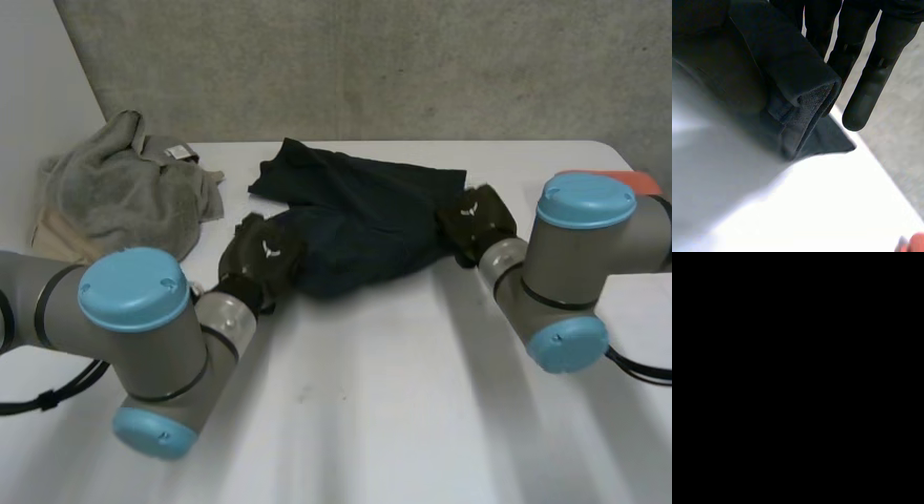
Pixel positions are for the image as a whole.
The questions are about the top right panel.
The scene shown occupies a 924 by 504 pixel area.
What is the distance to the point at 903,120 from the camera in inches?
20.84

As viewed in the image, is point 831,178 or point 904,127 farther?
point 904,127

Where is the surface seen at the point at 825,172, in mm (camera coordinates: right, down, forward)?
(39, 67, 302)

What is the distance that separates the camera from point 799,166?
0.264 meters

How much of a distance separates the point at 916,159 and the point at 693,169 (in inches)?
20.98

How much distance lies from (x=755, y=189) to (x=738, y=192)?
0.74 inches

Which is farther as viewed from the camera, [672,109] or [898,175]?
[898,175]

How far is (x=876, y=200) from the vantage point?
1.252 ft

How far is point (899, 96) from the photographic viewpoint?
0.526 m

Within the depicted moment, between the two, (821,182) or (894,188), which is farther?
(894,188)

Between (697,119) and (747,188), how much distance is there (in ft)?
0.256

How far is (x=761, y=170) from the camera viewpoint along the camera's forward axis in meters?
0.209

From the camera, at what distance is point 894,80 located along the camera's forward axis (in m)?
0.526

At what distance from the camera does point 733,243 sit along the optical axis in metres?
0.145

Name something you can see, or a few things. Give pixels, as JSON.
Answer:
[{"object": "garment", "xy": [798, 89]}]

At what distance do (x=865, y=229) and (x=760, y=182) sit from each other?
18.1cm

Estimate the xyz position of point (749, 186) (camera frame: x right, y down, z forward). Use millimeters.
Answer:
(-44, 55, 186)

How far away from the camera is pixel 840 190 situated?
11.89 inches
